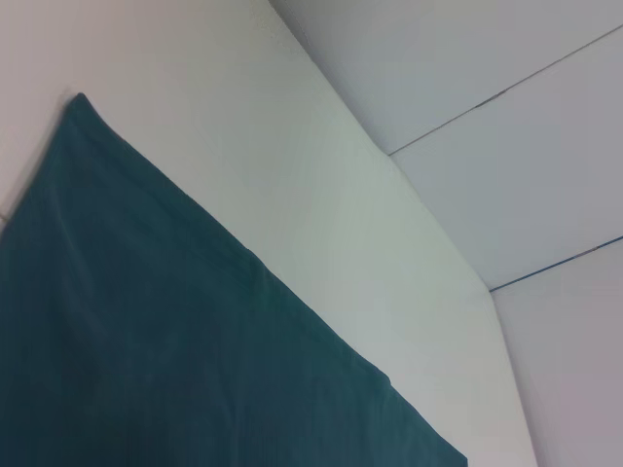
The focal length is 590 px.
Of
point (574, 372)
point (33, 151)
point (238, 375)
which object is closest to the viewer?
point (33, 151)

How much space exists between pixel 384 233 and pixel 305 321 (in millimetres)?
313

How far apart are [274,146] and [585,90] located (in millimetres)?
496

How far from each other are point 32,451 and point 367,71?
707mm

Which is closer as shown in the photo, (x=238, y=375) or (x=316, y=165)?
(x=238, y=375)

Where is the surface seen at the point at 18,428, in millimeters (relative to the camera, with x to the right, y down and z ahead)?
(-120, 80, 251)

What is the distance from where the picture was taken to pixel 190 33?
0.554 meters

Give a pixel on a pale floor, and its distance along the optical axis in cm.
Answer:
(526,126), 88.4 cm

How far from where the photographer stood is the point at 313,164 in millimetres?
671

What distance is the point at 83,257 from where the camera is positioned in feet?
1.052

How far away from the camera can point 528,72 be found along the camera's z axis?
823 mm

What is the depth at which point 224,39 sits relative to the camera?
24.24 inches

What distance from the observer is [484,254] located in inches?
42.39

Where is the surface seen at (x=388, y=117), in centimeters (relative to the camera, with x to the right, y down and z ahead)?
(12.6, -18.2, 89.4)

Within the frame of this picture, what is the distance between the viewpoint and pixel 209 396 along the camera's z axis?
1.177 ft

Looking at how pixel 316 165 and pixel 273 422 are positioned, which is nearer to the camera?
pixel 273 422

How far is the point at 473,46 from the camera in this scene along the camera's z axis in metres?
0.803

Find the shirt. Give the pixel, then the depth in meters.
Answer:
(165, 340), 0.347 meters

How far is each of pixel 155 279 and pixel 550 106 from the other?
698 mm
